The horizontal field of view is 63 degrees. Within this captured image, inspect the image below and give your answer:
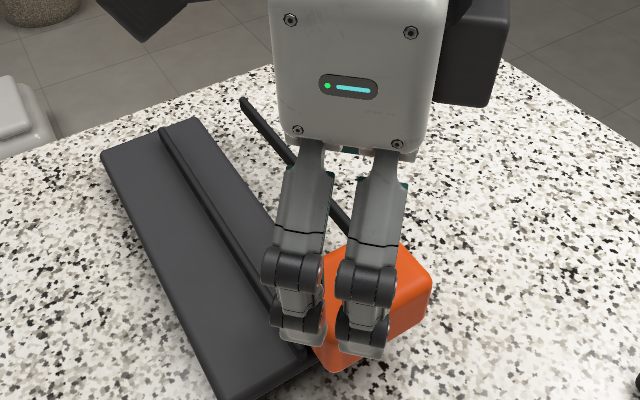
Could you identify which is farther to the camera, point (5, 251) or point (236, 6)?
point (236, 6)

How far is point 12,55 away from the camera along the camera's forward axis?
2.27 metres

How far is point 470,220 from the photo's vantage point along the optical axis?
1.480 ft

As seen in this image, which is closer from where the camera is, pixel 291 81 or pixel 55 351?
pixel 291 81

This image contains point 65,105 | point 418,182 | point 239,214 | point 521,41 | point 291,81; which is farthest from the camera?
point 521,41

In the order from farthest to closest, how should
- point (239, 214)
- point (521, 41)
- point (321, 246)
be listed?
point (521, 41) → point (239, 214) → point (321, 246)

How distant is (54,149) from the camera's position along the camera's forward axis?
1.720 ft

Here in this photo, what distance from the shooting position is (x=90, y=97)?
6.735ft

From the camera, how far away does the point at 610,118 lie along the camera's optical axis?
6.228ft

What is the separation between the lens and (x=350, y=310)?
0.20 m

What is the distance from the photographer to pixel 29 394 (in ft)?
1.17

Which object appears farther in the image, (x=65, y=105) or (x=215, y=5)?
(x=215, y=5)

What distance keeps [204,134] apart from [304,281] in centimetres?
33.6

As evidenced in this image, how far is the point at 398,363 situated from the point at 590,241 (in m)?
0.20

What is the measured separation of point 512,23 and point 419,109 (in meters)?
2.47

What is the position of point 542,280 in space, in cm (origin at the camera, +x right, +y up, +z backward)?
(17.5, -6.3, -40.9)

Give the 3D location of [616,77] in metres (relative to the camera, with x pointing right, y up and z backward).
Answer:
(1.179, 0.487, -2.064)

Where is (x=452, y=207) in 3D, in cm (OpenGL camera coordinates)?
(11.8, -0.7, -46.1)

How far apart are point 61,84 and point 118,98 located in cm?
27.9

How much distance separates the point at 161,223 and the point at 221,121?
0.17 meters

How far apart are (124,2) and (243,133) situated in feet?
1.18

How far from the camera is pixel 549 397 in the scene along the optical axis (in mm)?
348

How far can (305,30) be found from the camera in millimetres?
153
